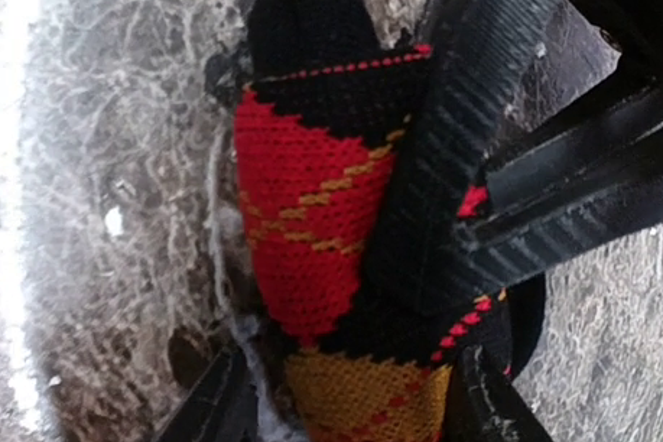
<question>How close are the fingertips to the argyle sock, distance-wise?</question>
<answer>0.045 m.</answer>
